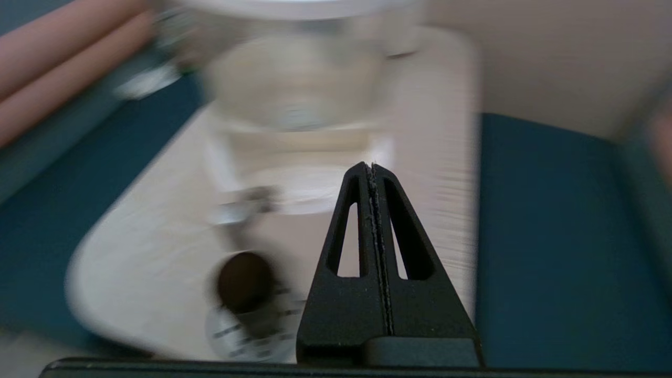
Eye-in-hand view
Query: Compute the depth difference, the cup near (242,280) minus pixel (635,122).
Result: roughly -780 mm
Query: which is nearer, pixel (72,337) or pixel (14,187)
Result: pixel (72,337)
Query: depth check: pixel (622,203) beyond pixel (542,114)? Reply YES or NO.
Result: NO
